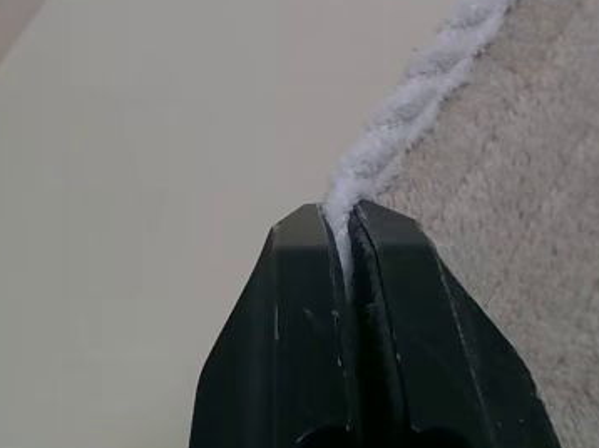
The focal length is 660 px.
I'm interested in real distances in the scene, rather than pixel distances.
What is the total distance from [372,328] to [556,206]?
5.2 cm

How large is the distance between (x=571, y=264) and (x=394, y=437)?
2.10 inches

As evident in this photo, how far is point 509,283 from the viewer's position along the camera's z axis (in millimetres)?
104

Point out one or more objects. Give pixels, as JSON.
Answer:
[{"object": "bare tabletop", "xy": [161, 99]}]

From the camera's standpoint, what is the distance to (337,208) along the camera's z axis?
0.307ft

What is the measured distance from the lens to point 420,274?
7.3cm

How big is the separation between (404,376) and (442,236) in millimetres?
50

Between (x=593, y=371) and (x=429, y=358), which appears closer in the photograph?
(x=429, y=358)

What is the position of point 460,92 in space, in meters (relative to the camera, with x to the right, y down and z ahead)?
(0.030, -0.024, 0.121)

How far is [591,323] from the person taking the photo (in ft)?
0.320

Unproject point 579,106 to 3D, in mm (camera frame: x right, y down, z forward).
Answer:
(49, -21, 114)

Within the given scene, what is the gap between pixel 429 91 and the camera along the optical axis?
0.399ft

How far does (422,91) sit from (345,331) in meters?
0.067

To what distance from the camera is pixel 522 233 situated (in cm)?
10.7

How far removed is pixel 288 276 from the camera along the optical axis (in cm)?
7.4

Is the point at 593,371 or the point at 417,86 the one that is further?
the point at 417,86

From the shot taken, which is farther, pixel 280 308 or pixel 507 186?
pixel 507 186

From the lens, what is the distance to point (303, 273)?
0.245 feet
